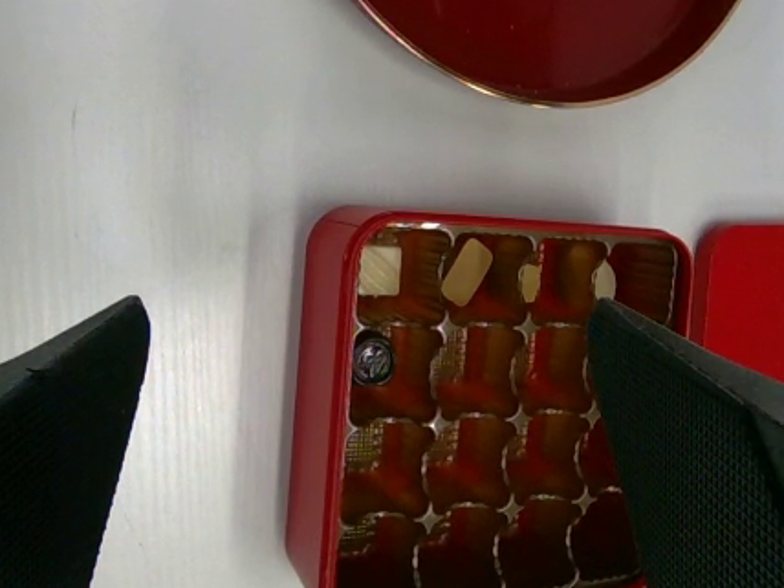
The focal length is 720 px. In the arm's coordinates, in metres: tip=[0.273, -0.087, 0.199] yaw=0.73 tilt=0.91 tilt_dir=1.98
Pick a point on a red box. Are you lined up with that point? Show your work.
Red box: at (315, 424)
Where the gripper would land, going straight down: (212, 254)
Offset right in the picture ~ 0.039 m
Offset up in the picture ~ -0.072 m
Picture right, in the arm's axes = (cos(yaw), sin(yaw)) = (cos(0.73), sin(0.73)) = (0.745, 0.667)
Picture up, in the arm's axes = (-sin(yaw), cos(yaw)) = (-0.667, 0.745)
Move = offset right * picture right + offset up * picture up = 0.039 * (0.745, 0.667) + (-0.072) * (-0.667, 0.745) = (0.077, -0.028) m
New position = tip + move = (0.273, -0.087) + (0.077, -0.028) = (0.350, -0.115) m
Distance to move = sqrt(0.077**2 + (-0.028)**2) = 0.082 m
Lined up (within 0.02 m)? 0.082 >= 0.02, so no
